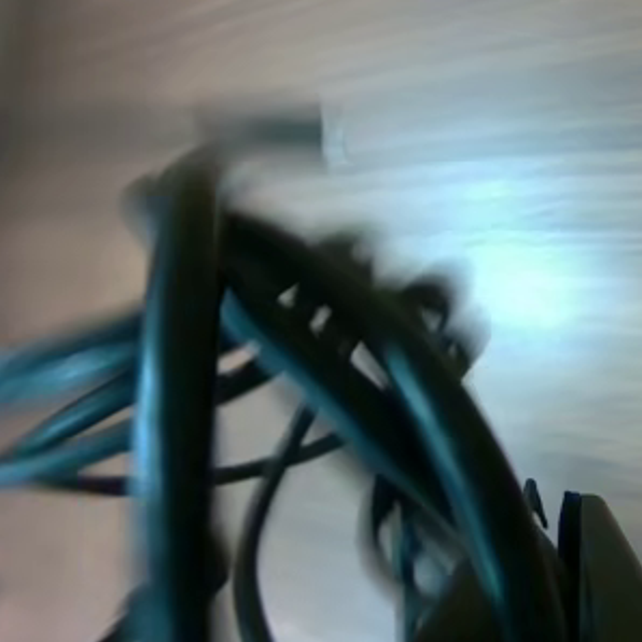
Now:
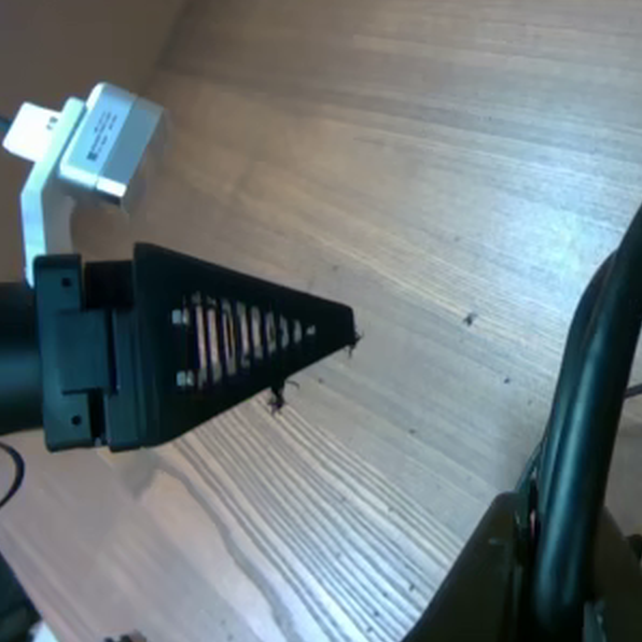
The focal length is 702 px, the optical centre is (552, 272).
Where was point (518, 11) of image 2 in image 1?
[296, 42]
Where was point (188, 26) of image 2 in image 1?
out of view
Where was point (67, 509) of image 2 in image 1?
out of view
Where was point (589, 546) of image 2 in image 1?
on the gripper
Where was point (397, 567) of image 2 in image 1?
out of view
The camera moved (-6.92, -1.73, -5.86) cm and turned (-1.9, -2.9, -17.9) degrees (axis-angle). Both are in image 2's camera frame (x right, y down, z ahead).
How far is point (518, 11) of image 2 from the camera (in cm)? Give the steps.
Match in image 1: (296, 42)
Lens distortion: small
Without the rotation = (296, 42) rotated by (1.9, 2.9, 17.9) degrees = (418, -43)
Shift in x = 418 − 518 = -100 px
Pixels from centre = 418 − 552 = -134 px
Depth = (focal length × move right − pixels from centre × move ahead) ÷ shift = (702 × (-6.92) − (-134) × (-5.86)) ÷ (-100) = (-4857.84 − 785.24) ÷ (-100) = -5643.08 ÷ (-100) = 56.4 cm
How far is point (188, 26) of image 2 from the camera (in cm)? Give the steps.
Match in image 1: out of view, so can't triangulate
Depth by eye ≈ 79.7 cm
